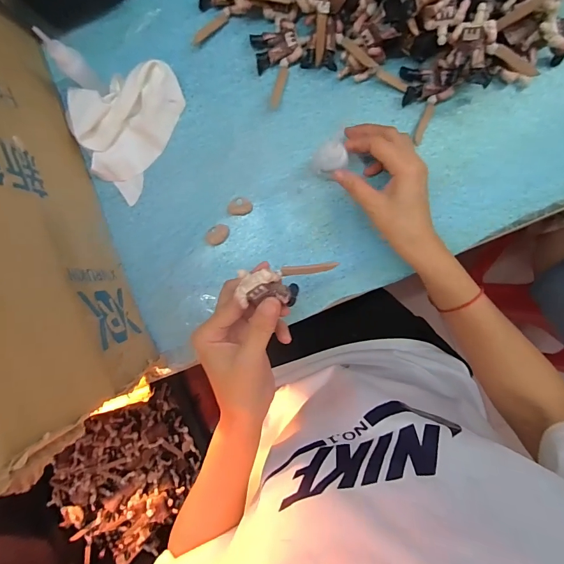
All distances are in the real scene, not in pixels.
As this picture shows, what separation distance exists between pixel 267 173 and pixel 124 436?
0.491 meters

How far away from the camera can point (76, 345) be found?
24.8cm

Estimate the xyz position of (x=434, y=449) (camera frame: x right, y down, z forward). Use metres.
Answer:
(0.115, 0.127, 0.276)

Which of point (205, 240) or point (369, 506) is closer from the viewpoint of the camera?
point (369, 506)

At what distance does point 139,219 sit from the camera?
0.388 metres

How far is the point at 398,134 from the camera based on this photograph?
33.9 cm

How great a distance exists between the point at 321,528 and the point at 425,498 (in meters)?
0.070

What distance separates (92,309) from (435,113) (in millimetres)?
378

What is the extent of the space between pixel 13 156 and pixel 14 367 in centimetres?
15.9

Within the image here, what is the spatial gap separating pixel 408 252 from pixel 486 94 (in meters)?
0.194

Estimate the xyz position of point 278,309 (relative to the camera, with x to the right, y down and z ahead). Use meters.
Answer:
(-0.003, 0.021, 0.269)

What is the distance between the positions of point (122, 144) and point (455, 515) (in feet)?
1.377

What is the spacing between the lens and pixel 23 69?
32.2 centimetres

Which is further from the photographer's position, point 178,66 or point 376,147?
point 178,66

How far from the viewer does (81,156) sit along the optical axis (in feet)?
1.263

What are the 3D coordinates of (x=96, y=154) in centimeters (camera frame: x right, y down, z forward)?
(-18.9, -13.0, 36.9)

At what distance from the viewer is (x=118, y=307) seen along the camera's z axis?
0.342 meters

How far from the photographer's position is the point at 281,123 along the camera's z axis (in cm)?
37.9

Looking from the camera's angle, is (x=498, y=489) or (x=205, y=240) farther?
(x=205, y=240)

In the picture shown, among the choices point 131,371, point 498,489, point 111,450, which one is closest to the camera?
point 498,489

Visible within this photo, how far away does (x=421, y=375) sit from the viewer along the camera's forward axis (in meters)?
0.500

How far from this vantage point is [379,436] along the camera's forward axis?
31.5 centimetres

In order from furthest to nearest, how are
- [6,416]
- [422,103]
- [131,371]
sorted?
[422,103], [131,371], [6,416]
